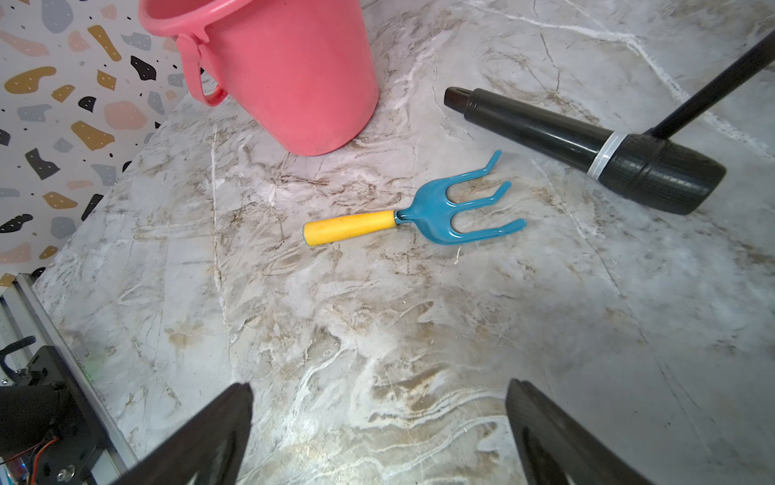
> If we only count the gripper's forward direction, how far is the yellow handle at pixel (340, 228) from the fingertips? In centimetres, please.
19.9 centimetres
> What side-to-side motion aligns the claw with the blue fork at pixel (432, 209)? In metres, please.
0.048 metres right
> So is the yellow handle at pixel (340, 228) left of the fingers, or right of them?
left
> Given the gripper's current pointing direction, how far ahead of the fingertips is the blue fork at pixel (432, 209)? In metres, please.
0.194 metres
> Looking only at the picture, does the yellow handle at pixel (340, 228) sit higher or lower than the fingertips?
higher
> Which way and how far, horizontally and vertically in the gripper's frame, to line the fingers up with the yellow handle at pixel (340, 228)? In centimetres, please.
4.6 centimetres left and 2.9 centimetres down
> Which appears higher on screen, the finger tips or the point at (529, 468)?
the finger tips
